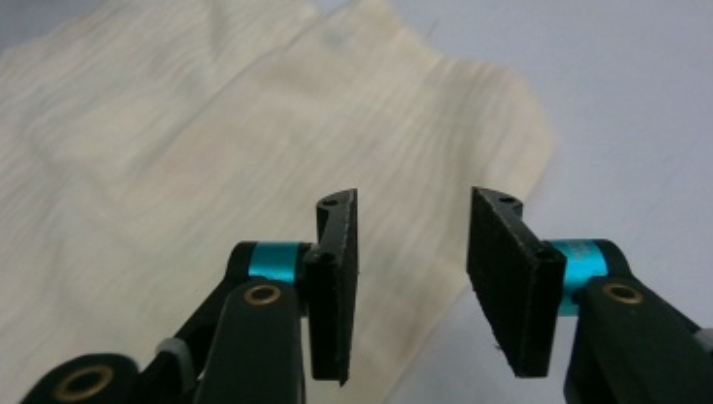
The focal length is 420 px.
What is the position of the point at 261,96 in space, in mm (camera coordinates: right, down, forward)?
(-47, -52, 210)

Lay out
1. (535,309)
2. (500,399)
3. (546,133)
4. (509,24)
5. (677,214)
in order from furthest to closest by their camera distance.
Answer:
(509,24), (546,133), (677,214), (500,399), (535,309)

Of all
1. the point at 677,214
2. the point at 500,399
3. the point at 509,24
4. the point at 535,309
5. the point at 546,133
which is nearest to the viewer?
the point at 535,309

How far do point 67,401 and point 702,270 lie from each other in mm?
182

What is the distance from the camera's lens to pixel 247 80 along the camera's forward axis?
8.55 inches

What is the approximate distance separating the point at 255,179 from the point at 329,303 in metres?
0.122

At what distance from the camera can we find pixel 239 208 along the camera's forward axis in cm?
17.8

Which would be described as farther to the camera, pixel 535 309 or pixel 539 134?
pixel 539 134

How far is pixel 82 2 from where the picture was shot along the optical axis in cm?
26.8

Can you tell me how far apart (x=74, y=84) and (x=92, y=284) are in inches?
4.84

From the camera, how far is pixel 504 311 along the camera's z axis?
84 millimetres

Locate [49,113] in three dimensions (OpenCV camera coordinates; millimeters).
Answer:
(-157, -45, 221)

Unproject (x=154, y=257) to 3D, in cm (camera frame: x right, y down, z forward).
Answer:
(-8.1, 2.2, 17.1)

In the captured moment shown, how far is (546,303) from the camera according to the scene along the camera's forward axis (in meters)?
0.072

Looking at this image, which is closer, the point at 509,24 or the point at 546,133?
the point at 546,133

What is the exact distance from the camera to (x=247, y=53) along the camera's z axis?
0.747 feet

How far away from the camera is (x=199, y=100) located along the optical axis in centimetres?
21.4

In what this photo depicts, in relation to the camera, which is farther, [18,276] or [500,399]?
[18,276]

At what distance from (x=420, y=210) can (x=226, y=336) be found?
0.118 metres

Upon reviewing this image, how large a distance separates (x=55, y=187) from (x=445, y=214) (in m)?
0.175

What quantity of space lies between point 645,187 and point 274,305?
16.1 centimetres

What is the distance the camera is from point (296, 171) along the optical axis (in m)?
0.185

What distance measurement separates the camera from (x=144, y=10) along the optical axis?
25.8 centimetres
